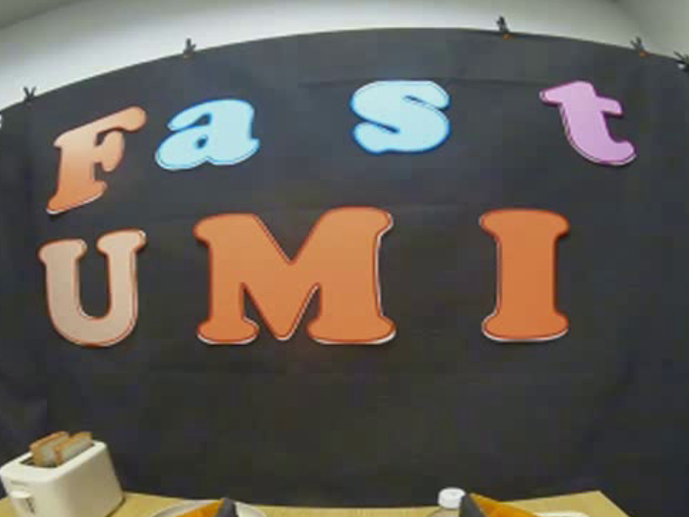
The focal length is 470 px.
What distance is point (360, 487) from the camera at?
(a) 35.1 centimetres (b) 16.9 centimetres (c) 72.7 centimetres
c
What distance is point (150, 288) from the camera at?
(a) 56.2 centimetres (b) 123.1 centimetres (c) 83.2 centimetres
c
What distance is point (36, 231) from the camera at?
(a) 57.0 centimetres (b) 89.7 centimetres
b
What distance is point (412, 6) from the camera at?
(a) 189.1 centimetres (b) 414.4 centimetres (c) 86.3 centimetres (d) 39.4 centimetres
c
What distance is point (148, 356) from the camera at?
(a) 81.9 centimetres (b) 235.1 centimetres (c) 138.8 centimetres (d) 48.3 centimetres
a
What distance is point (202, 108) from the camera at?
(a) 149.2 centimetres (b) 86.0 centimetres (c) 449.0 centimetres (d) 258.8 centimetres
b
